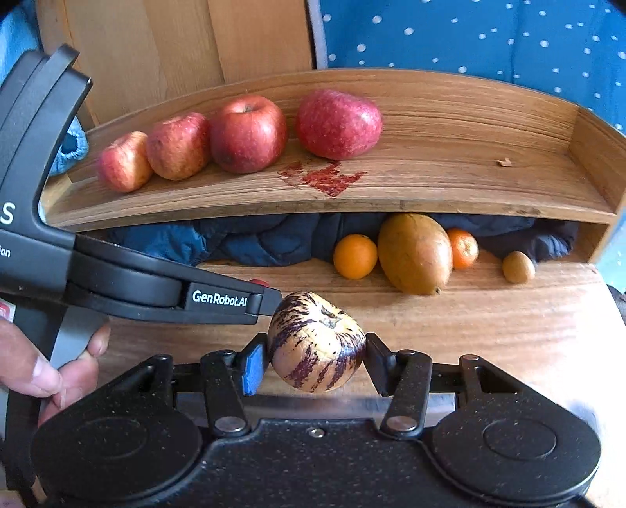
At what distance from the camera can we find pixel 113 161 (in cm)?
21.4

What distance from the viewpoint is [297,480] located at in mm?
42

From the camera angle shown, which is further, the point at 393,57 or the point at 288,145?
the point at 288,145

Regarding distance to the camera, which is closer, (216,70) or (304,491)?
(304,491)

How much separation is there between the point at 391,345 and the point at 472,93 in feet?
0.786

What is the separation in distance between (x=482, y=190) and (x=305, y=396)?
19.2cm

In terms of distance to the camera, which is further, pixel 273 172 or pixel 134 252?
pixel 273 172

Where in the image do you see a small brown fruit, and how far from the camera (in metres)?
(517, 267), 0.203 metres

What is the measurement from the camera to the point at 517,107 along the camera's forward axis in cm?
20.7

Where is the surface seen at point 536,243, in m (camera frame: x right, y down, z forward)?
(0.197, -0.023, 0.206)

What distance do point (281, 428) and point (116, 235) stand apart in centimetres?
29.3

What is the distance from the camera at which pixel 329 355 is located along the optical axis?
11.7 centimetres

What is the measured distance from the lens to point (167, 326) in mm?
224

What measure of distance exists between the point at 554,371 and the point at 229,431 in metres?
0.225

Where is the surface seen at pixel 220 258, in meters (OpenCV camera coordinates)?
(-0.090, -0.010, 0.265)

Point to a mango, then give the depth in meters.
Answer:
(414, 252), 0.195 meters

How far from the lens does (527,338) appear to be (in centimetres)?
17.7

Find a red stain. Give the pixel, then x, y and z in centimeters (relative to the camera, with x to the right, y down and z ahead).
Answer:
[324,178], at (0.7, -7.0, 21.9)

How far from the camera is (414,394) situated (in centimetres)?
6.9

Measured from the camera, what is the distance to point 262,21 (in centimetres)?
19.2
